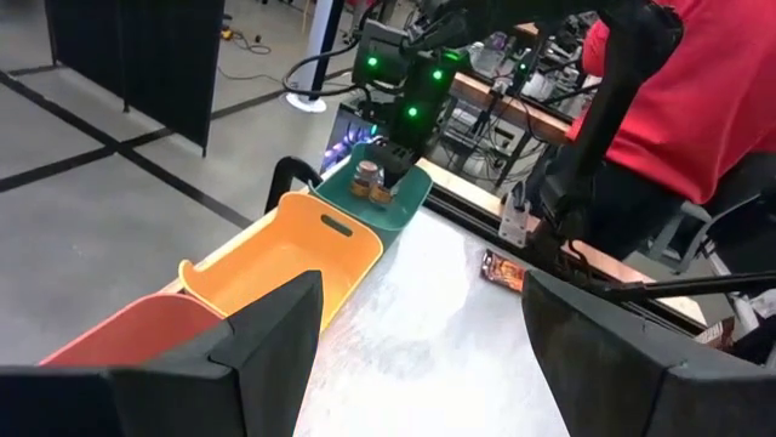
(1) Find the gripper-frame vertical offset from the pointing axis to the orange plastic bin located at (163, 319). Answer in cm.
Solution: The TCP, moving up or down in the gripper frame to center on the orange plastic bin located at (163, 319), needs to go 13.5 cm down.
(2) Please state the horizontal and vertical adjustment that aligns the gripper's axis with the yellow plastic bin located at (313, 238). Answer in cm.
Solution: It's 11.2 cm to the left and 14.1 cm down in the gripper's frame.
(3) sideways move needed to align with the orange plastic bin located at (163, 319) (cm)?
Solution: It comes to 20.3 cm to the left.
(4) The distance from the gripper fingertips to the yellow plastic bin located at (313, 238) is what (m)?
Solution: Distance is 0.420 m.
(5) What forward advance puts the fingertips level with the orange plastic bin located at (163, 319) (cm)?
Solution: 18.4 cm more.
